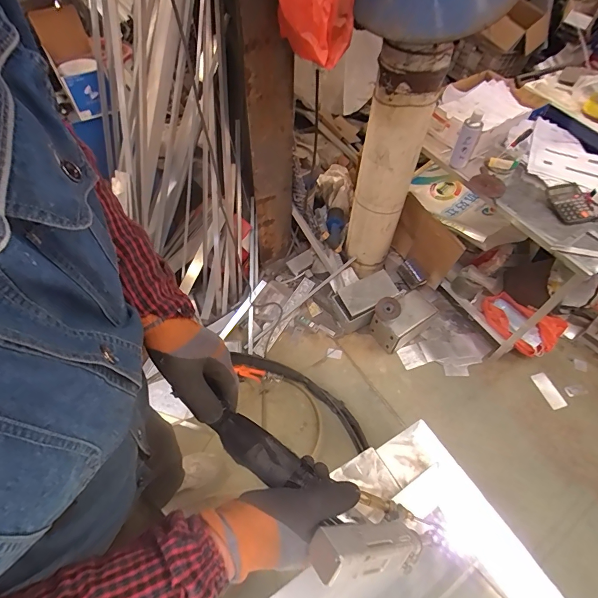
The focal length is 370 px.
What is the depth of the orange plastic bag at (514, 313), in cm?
150.9
